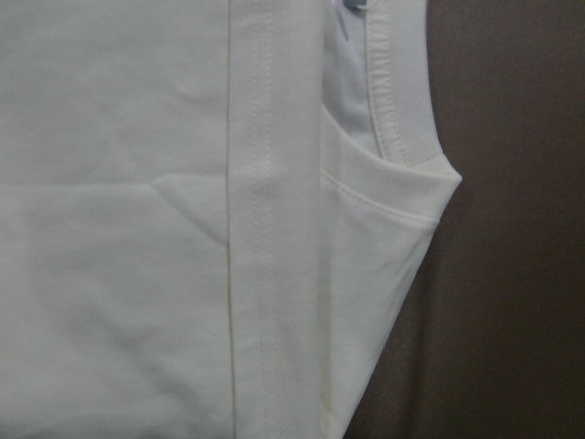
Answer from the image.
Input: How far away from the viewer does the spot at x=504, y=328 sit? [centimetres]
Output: 20 centimetres.
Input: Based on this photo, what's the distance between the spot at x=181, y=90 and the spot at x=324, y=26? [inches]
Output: 3 inches.
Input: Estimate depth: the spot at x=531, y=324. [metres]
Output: 0.20 metres.
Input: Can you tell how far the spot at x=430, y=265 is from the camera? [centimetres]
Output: 20 centimetres.
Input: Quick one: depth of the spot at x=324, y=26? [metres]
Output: 0.19 metres.
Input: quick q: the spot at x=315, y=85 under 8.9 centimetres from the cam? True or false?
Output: False.
